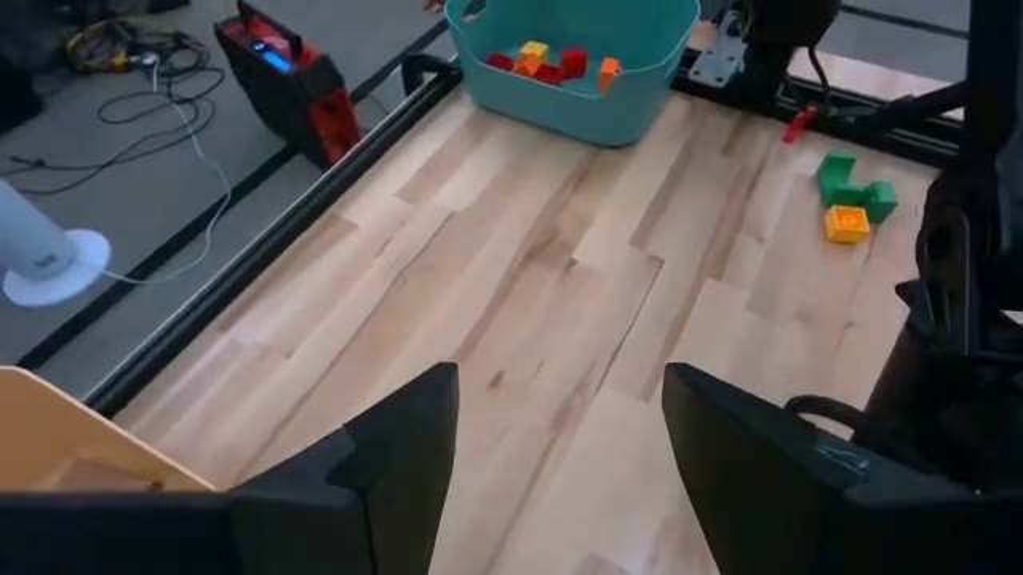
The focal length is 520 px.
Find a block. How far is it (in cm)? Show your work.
Location: (847, 224)
Opposite edges: (825, 224), (868, 224)
Size in the image = 868 - 825 = 43 px
True size ≈ 4.2 cm
Depth = focal length · true size / size in the image = 520 · 4.2 / 43 = 50.8 cm
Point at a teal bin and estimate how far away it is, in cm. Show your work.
Location: (633, 31)
Opposite edges: (464, 73), (673, 73)
Size in the image = 673 - 464 = 209 px
True size ≈ 24.9 cm
Depth = focal length · true size / size in the image = 520 · 24.9 / 209 = 62.0 cm
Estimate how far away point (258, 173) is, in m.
1.858
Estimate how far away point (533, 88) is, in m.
0.598
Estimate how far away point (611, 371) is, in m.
0.467
